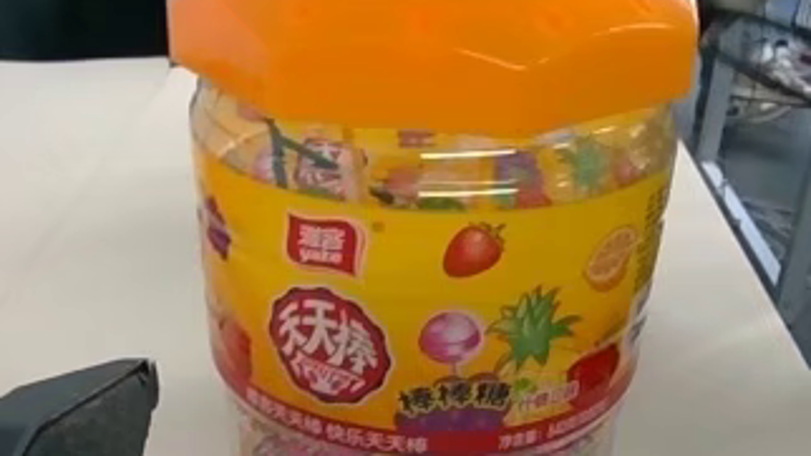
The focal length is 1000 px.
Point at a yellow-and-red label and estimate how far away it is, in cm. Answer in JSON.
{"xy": [409, 331], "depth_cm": 23.5}
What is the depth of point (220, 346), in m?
0.281
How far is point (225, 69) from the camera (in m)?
0.236
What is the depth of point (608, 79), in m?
0.219
